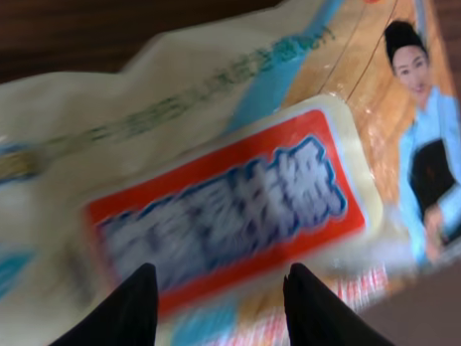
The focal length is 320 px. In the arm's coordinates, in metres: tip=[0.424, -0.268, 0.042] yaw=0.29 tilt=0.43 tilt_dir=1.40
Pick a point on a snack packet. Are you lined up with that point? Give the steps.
Snack packet: pixel (228, 187)
Spot straight below the gripper: (211, 271)
Gap right in the image ~ 0.005 m
Gap up in the image ~ 0.027 m
Image right, in the arm's axes = (cos(yaw), sin(yaw)) = (cos(0.29), sin(0.29)) = (0.958, 0.286)
Image up, in the arm's axes = (-sin(yaw), cos(yaw)) = (-0.286, 0.958)
Move = gap right * image right + gap up * image up = 0.005 * (0.958, 0.286) + 0.027 * (-0.286, 0.958) = (-0.003, 0.027) m
Goal = tip + move = (0.424, -0.268) + (-0.003, 0.027) = (0.421, -0.241) m
Length of the move = sqrt((-0.003)**2 + 0.027**2) = 0.027 m
Lined up (within 0.02 m)? 0.027 >= 0.02, so no
